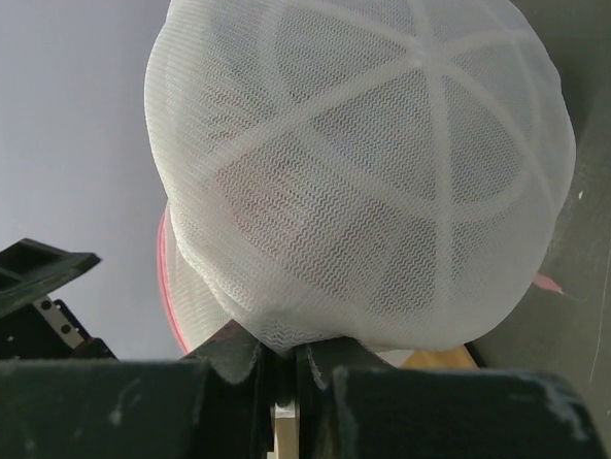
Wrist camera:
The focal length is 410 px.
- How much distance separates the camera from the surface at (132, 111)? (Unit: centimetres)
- Approx. 65.8 centimetres
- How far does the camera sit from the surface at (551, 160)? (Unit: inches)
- Approx. 4.4 inches
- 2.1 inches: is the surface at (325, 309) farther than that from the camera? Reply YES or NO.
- YES
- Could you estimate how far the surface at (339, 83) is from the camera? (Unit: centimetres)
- Approx. 9.5 centimetres
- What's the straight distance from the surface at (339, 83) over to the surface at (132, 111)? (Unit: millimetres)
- Approx. 656 millimetres
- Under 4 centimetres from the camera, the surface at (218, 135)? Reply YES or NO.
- NO
